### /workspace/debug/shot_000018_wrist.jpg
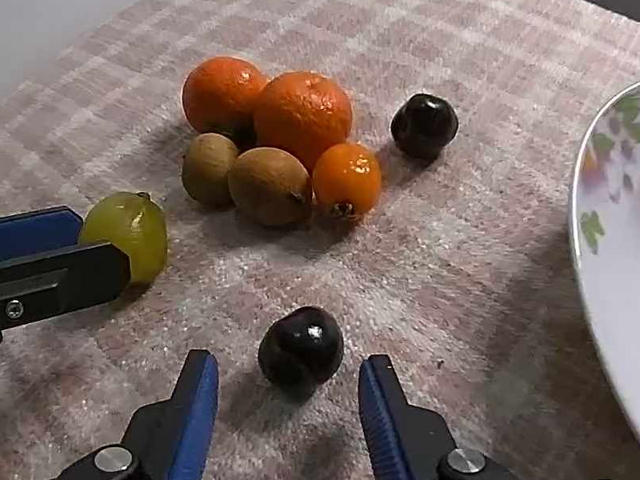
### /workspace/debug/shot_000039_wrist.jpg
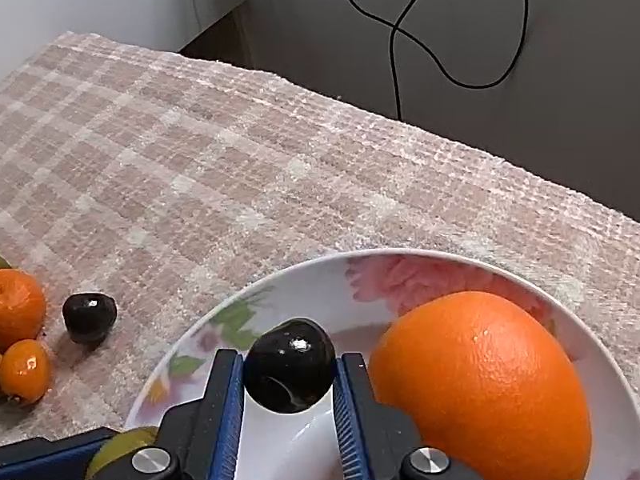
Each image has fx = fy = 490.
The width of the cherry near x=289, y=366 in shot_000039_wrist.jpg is 0.025m.
